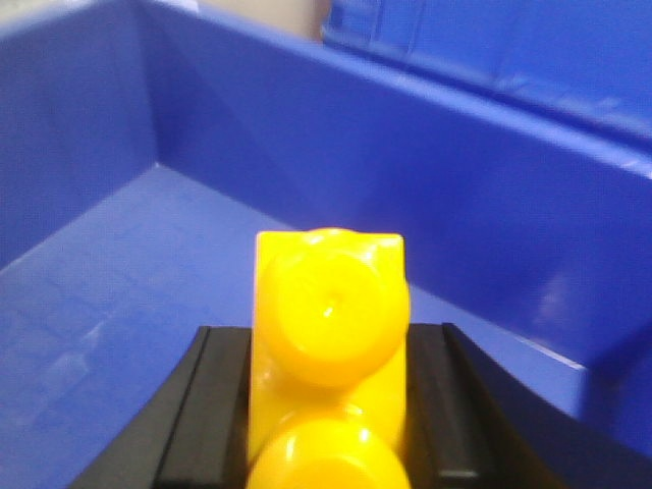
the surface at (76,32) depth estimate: 14.3 in.
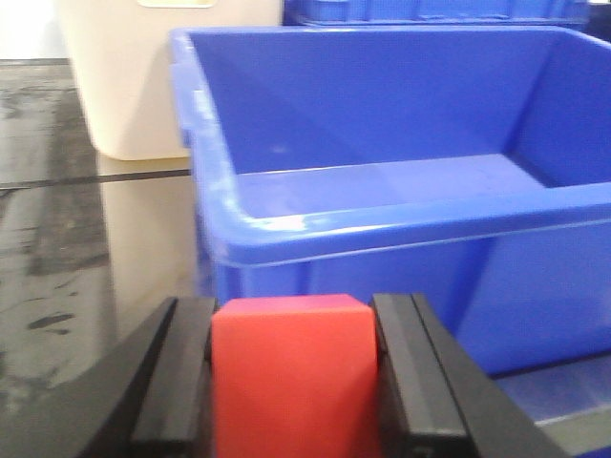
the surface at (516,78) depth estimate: 23.1 in.
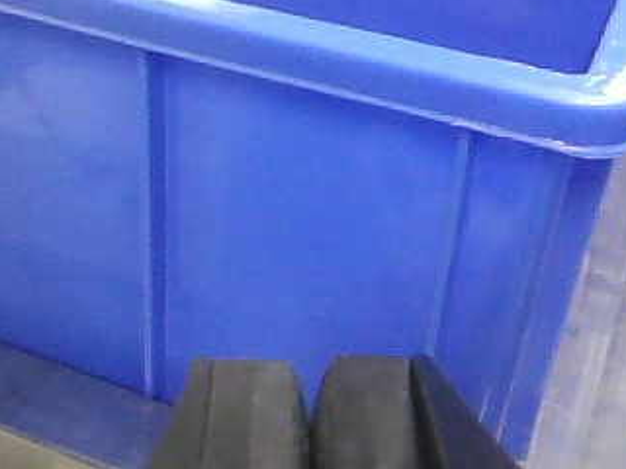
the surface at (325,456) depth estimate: 3.9 in.
